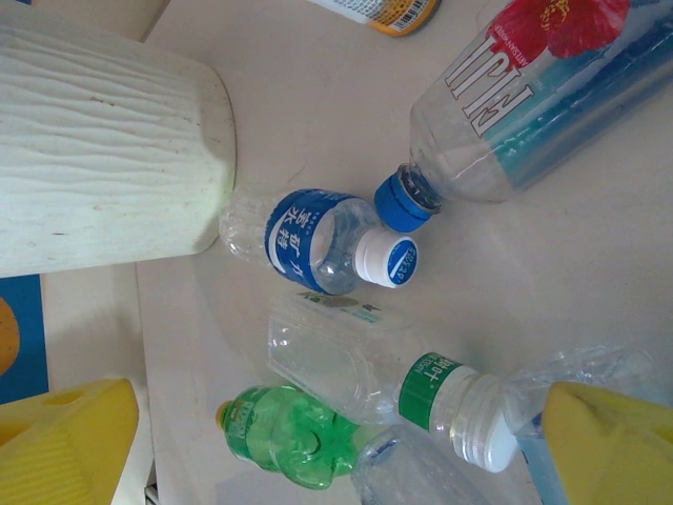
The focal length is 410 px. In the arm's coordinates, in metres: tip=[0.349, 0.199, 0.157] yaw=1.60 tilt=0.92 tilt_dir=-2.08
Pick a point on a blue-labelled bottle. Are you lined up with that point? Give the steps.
Blue-labelled bottle: at (554, 71)
Spot straight below the gripper: (571, 317)
Gap right in the picture ≈ 0.010 m (as if seen from straight overhead; perspective puts the point's pixel left of the landing spot)
Gap up in the picture ≈ 0.095 m
Picture right, in the arm's axes = (cos(yaw), sin(yaw)) = (cos(1.60), sin(1.60)) = (-0.029, 1.000)
Picture up, in the arm's axes = (-sin(yaw), cos(yaw)) = (-1.000, -0.029)
Move = gap right × picture right + gap up × picture up = 0.010 × (-0.029, 1.000) + 0.095 × (-1.000, -0.029) = (-0.095, 0.007) m
Goal = tip + move = (0.349, 0.199) + (-0.095, 0.007) = (0.254, 0.206) m
Distance to move = √((-0.095)² + 0.007²) = 0.095 m
Lined up (within 0.02 m)? 0.095 ≥ 0.02, so no
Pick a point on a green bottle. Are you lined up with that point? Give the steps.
Green bottle: at (279, 428)
Spot straight below the gripper: (571, 317)
Gap right in the picture ≈ -0.166 m
Gap up in the picture ≈ -0.098 m
Picture right, in the arm's axes = (cos(yaw), sin(yaw)) = (cos(1.60), sin(1.60)) = (-0.029, 1.000)
Picture up, in the arm's axes = (-sin(yaw), cos(yaw)) = (-1.000, -0.029)
Move = gap right × picture right + gap up × picture up = -0.166 × (-0.029, 1.000) + (-0.098) × (-1.000, -0.029) = (0.103, -0.163) m
Goal = tip + move = (0.349, 0.199) + (0.103, -0.163) = (0.452, 0.036) m
Distance to move = √(0.103² + (-0.163)²) = 0.193 m
Lined up (within 0.02 m)? 0.193 ≥ 0.02, so no
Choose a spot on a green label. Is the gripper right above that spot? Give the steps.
Green label: at (431, 370)
Spot straight below the gripper: (571, 317)
Gap right in the picture ≈ -0.049 m
Gap up in the picture ≈ -0.029 m
Picture right, in the arm's axes = (cos(yaw), sin(yaw)) = (cos(1.60), sin(1.60)) = (-0.029, 1.000)
Picture up, in the arm's axes = (-sin(yaw), cos(yaw)) = (-1.000, -0.029)
Move = gap right × picture right + gap up × picture up = -0.049 × (-0.029, 1.000) + (-0.029) × (-1.000, -0.029) = (0.030, -0.048) m
Goal = tip + move = (0.349, 0.199) + (0.030, -0.048) = (0.379, 0.151) m
Distance to move = √(0.030² + (-0.048)²) = 0.057 m
Lined up (within 0.02 m)? 0.057 ≥ 0.02, so no
